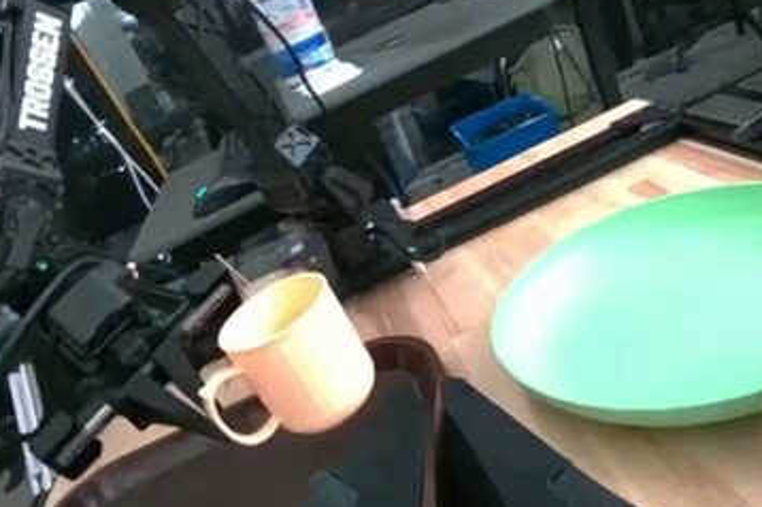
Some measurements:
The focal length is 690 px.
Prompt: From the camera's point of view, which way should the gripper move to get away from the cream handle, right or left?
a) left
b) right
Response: b

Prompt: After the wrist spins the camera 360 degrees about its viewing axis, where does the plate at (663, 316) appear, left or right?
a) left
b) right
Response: b

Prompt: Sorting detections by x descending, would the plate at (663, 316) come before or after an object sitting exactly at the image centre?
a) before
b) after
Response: a

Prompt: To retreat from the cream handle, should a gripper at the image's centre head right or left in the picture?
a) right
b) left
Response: a

